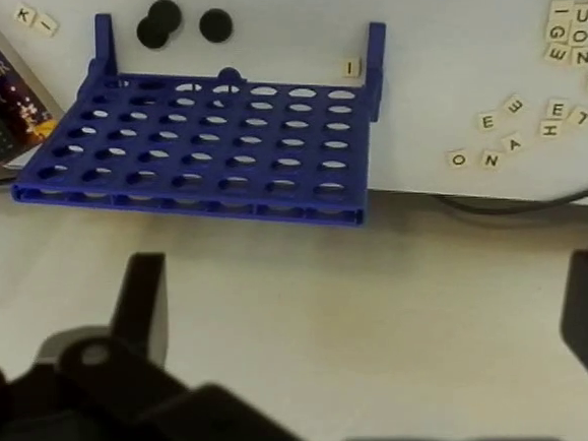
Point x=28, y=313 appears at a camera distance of 68.9 cm.
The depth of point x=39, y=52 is 74.4 cm.
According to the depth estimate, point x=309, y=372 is 64.6 cm from the camera.
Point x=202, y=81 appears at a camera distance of 70.9 cm.
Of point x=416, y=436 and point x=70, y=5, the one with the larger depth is point x=70, y=5.
